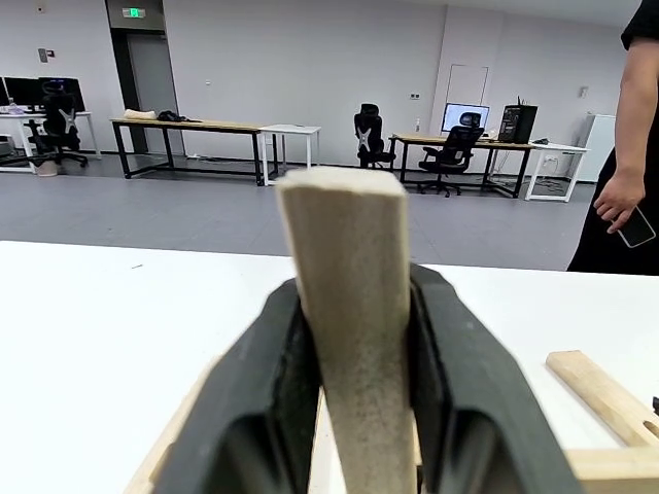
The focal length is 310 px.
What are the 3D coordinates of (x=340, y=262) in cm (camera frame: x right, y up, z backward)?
(-0.1, 0.0, -6.2)

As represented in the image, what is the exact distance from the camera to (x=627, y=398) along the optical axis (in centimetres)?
28.5

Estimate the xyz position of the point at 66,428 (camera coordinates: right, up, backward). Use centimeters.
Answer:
(-23.3, -13.8, -25.8)

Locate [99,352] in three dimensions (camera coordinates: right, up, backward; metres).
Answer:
(-0.265, -0.096, -0.335)

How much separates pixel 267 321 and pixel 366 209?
0.100 ft

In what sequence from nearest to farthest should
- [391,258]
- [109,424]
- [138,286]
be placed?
[391,258] → [109,424] → [138,286]

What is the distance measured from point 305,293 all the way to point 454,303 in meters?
0.032

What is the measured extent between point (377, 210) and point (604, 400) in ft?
1.147

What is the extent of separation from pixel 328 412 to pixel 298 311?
0.100ft

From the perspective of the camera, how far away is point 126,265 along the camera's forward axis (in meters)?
0.496

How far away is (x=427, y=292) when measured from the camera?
0.070 meters

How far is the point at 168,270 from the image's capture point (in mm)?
492

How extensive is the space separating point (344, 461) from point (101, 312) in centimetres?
43.6

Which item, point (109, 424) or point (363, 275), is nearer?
point (363, 275)

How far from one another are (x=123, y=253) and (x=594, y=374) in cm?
67.1

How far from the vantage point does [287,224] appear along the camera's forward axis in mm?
61

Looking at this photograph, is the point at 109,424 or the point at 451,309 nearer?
the point at 451,309

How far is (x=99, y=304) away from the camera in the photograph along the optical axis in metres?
0.406

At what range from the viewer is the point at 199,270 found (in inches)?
19.65

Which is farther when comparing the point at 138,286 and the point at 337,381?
the point at 138,286

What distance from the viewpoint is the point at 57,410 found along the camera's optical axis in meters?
0.272

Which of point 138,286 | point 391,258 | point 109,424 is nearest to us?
point 391,258

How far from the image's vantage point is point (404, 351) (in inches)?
2.76
